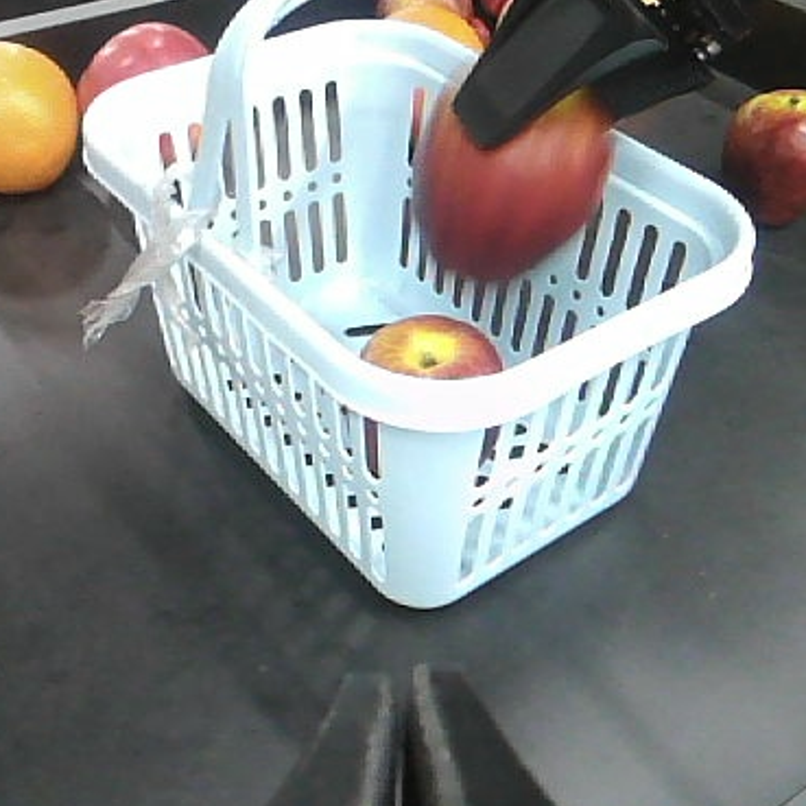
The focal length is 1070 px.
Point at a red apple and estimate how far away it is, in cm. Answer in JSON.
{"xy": [496, 208], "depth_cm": 44.2}
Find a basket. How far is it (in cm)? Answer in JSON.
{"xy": [437, 486], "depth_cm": 40.6}
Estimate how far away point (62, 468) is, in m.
0.534
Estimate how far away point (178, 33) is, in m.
0.687
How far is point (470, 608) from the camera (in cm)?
48.0
